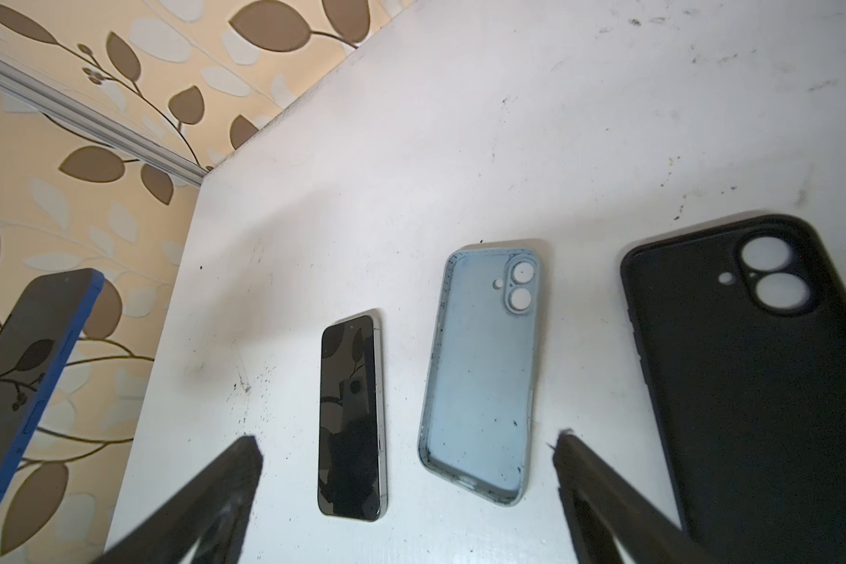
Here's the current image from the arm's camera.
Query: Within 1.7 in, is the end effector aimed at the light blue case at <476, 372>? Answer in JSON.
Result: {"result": false}
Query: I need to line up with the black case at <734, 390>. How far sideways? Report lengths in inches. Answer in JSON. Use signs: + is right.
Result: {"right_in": 6.0}
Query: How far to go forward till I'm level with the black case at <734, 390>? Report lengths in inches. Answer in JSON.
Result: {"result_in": 1.7}
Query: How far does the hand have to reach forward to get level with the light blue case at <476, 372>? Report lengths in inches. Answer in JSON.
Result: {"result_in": 4.3}
